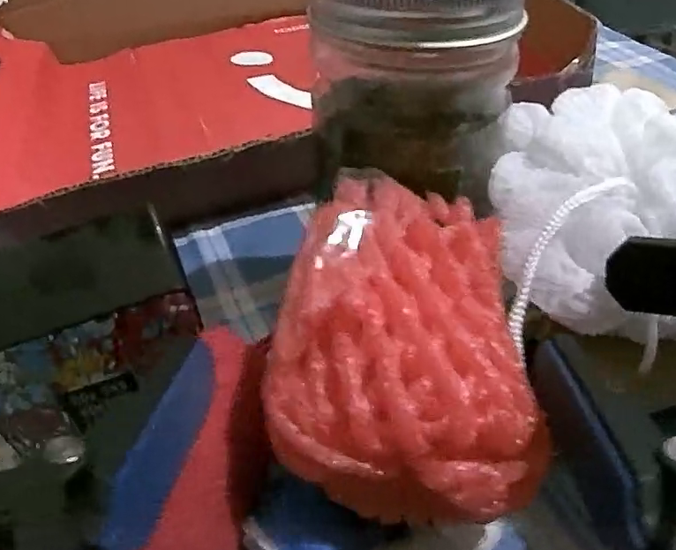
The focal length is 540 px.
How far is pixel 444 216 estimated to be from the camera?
120mm

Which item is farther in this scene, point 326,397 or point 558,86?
point 558,86

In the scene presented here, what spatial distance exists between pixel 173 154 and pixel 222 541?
21.5cm

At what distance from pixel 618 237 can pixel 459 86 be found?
54 millimetres

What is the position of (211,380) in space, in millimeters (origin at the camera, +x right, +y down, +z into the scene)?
(-27, 23, 111)

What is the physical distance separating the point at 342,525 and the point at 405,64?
110 millimetres

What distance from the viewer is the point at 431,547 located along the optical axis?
0.128 meters

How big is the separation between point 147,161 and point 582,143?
0.730ft

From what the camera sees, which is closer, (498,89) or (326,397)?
(326,397)

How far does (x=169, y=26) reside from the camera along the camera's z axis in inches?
16.01

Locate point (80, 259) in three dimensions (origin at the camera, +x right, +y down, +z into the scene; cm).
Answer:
(-6.9, -0.2, 13.3)

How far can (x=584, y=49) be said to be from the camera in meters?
0.263

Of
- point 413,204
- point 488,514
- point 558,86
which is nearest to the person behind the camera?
point 488,514

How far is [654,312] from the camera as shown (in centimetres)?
11.4

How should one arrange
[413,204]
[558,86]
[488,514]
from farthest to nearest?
[558,86] > [413,204] > [488,514]

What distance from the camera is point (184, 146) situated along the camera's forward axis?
0.283 m

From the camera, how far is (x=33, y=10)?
34.5 cm

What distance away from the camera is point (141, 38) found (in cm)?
40.2

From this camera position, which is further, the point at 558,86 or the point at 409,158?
the point at 558,86

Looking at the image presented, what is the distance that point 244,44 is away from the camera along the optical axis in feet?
1.313

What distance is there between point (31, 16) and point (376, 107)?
0.376 m

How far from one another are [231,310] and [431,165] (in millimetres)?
105

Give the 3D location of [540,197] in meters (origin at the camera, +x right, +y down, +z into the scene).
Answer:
(0.052, -0.019, 0.131)
